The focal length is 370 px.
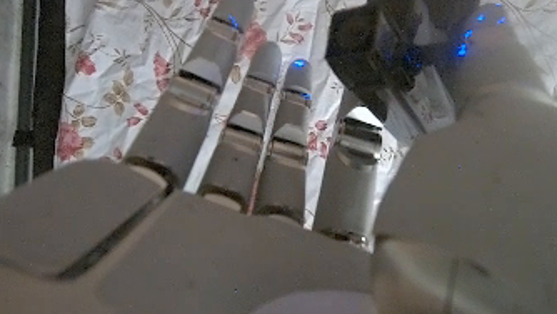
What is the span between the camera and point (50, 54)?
649 millimetres

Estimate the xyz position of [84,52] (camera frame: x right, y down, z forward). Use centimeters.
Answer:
(-30.3, -15.6, 62.7)

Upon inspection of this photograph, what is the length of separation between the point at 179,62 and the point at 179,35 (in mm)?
41

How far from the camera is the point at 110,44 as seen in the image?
62.4cm

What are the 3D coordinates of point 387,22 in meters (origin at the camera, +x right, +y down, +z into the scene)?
(0.028, -0.032, 0.091)

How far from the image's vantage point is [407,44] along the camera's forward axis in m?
0.094

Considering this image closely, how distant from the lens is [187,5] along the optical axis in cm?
60.7

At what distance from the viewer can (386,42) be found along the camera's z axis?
0.299 ft

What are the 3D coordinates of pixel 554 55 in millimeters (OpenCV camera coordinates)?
(427, -144, 518)

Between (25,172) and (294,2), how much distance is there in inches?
19.52

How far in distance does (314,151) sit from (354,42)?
48.0cm

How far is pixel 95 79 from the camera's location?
2.051 ft

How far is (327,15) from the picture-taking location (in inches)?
22.77

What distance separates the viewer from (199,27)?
0.601 m

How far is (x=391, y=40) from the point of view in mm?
92
